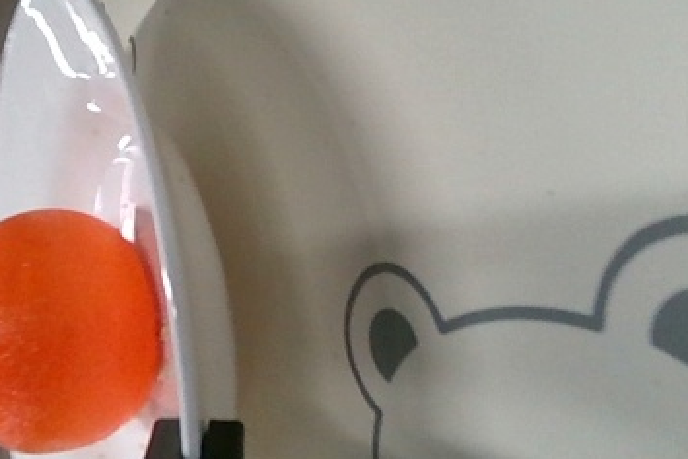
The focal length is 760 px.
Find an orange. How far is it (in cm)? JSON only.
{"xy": [57, 325], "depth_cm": 20.6}
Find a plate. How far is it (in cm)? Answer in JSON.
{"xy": [74, 142], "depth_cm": 25.9}
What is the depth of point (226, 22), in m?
0.218
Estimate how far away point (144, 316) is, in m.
0.220
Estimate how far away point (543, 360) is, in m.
0.127
